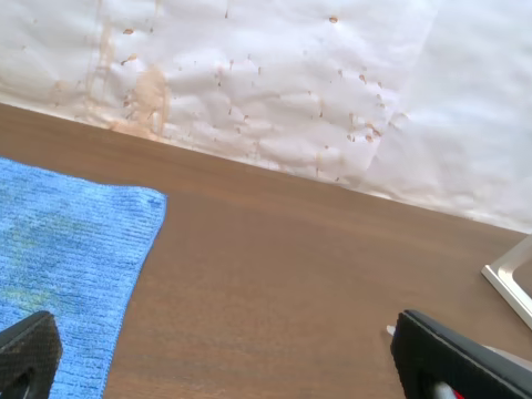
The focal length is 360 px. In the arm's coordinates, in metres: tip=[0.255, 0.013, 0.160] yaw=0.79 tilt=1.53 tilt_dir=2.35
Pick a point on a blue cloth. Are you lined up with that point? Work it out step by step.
Blue cloth: pixel (7, 239)
Where the gripper would land if lowered vertically: below the picture
Error right in the picture ≈ -0.173 m
Error up in the picture ≈ 0.192 m
Picture right, in the arm's axes = (cos(yaw), sin(yaw)) = (cos(0.79), sin(0.79)) = (0.704, 0.710)
Picture up, in the arm's axes = (-sin(yaw), cos(yaw)) = (-0.710, 0.704)
Move = error right · picture right + error up · picture up = -0.173 · (0.704, 0.710) + 0.192 · (-0.710, 0.704) = (-0.258, 0.012) m
Target = tip + move = (0.255, 0.013) + (-0.258, 0.012) = (-0.003, 0.025) m
Length of the move = √((-0.258)² + 0.012²) = 0.258 m
Lined up (within 0.02 m)? 0.258 ≥ 0.02, so no
